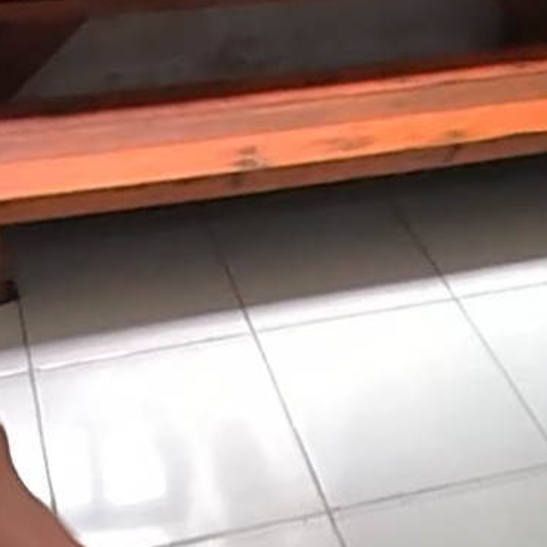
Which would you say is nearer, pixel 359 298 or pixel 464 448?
pixel 464 448

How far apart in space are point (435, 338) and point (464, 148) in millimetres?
350

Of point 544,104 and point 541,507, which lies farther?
point 544,104

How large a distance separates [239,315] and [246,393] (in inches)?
7.27

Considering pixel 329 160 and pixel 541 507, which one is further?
pixel 329 160

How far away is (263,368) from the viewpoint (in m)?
1.650

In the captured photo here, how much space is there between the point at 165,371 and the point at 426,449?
18.35 inches

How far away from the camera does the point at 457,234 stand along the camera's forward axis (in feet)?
6.531

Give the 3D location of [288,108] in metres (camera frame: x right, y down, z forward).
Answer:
(0.027, -0.312, 1.840)

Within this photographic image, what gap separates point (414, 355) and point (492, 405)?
16.1 centimetres

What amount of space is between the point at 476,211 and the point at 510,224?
74 mm

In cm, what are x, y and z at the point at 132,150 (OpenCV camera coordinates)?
(-25.6, -22.3, 174.0)

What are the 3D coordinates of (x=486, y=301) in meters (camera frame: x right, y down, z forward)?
(0.396, 0.053, 1.809)

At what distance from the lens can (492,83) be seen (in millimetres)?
1916

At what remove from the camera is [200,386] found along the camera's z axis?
1644 mm

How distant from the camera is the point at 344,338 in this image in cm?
173.2

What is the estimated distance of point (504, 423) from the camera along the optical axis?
1.590 meters

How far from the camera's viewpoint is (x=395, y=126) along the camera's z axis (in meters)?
1.774

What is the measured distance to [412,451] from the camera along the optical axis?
5.223 feet

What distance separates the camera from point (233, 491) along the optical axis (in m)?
1.495

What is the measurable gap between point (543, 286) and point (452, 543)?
0.601 m
